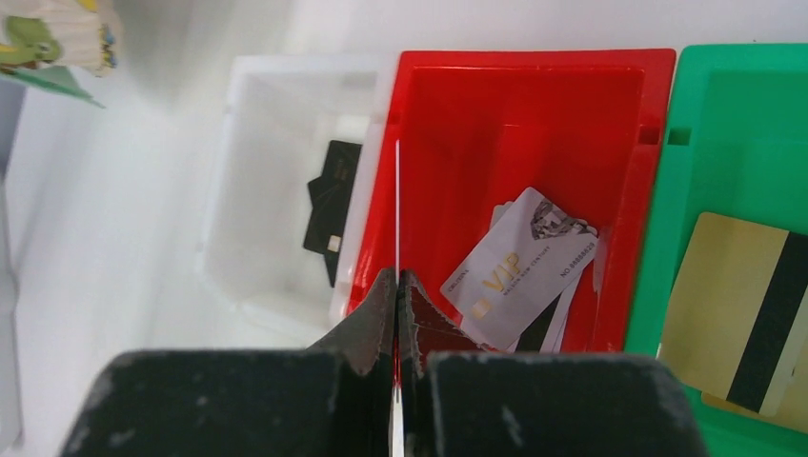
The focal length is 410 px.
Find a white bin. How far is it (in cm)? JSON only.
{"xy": [307, 100], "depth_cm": 29.0}
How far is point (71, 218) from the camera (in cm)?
46.8
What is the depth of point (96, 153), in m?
0.458
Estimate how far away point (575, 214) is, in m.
0.233
